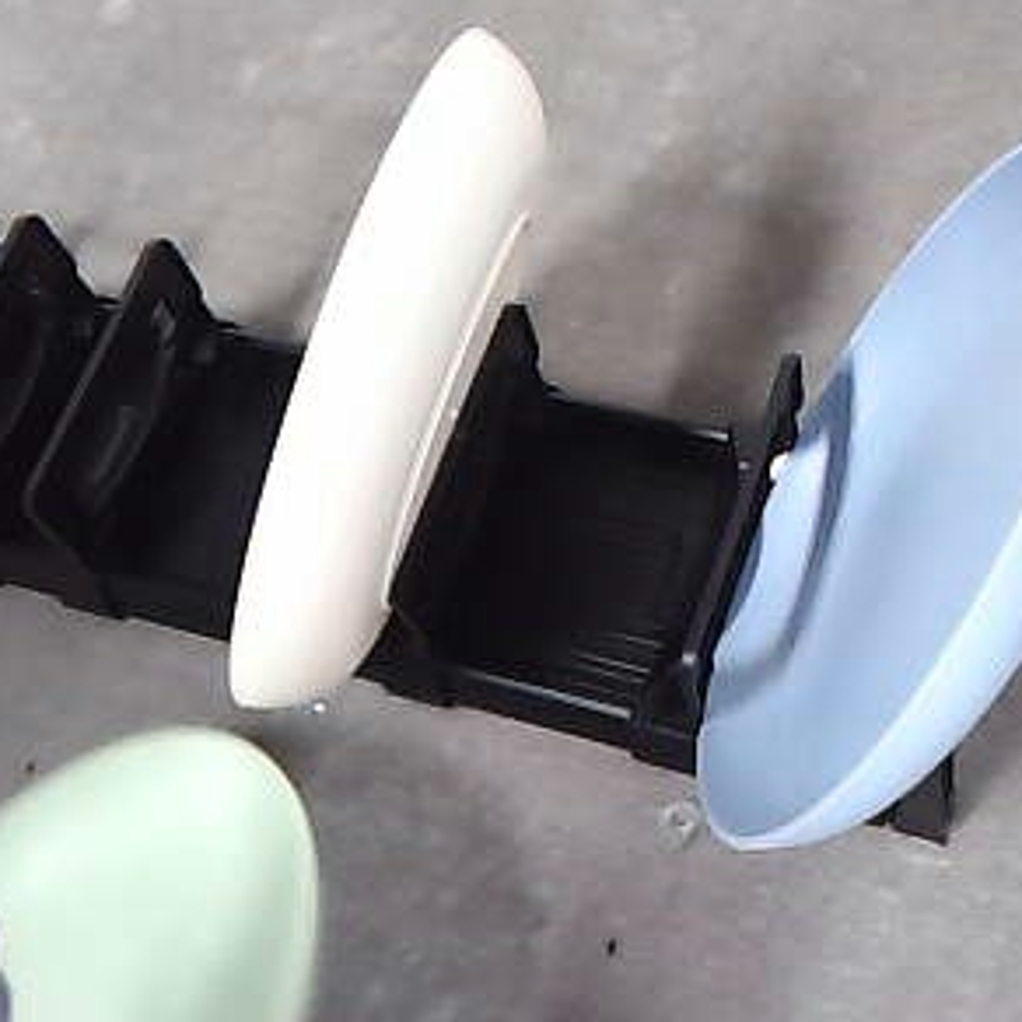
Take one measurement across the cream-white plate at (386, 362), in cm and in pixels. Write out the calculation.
Actual size: about 18.0 cm
Edge pixels: (262, 709), (507, 42)
Apparent size = sqrt((507 - 262)^2 + (709 - 42)^2) = 711 px
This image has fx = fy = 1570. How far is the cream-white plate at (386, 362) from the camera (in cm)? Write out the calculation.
Depth = focal length * actual size / apparent size = 1570 * 18.0 / 711 = 39.7 cm
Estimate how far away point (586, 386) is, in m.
0.558
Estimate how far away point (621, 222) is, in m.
0.582
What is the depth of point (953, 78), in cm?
57.5
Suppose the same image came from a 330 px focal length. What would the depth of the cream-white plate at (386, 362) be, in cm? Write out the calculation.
Depth = focal length * actual size / apparent size = 330 * 18.0 / 711 = 8.4 cm
